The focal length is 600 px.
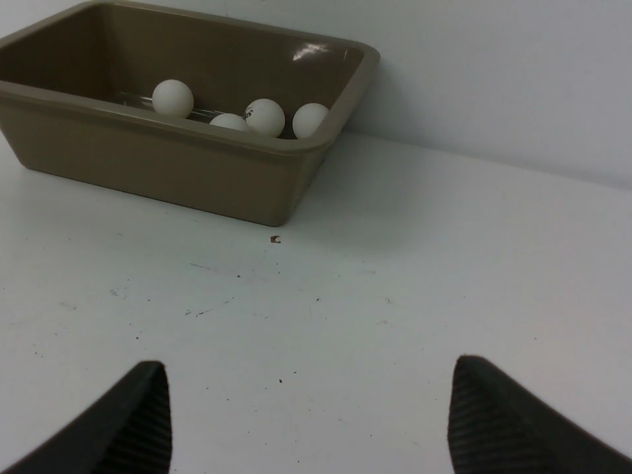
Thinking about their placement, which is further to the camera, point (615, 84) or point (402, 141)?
point (402, 141)

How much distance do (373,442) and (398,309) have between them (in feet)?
0.365

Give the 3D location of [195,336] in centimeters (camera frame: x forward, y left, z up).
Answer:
(37.7, 7.7, -6.4)

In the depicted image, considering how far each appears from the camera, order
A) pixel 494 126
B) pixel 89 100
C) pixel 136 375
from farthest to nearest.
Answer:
pixel 494 126
pixel 89 100
pixel 136 375

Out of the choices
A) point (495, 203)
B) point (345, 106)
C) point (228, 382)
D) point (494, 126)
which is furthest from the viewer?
point (494, 126)

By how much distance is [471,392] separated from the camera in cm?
10.6

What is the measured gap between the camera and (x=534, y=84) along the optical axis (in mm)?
558

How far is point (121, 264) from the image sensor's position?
16.76 inches

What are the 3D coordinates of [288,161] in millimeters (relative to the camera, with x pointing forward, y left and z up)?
(414, 19, 52)

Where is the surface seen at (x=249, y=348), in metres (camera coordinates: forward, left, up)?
(0.374, 0.042, -0.070)

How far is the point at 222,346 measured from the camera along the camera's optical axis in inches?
14.66

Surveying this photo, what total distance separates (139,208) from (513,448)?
1.414 feet

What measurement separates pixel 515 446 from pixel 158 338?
0.312 meters

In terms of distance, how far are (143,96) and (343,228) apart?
0.974 ft

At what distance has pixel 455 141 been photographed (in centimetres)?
61.0

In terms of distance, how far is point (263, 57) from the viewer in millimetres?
588

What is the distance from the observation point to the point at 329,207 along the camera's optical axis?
1.664 ft

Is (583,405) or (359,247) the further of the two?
(359,247)

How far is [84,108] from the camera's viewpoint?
41.8 centimetres

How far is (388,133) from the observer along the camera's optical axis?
0.625 meters

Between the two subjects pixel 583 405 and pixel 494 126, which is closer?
pixel 583 405

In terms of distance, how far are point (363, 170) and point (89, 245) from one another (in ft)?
0.838

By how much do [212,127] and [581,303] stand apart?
11.47 inches
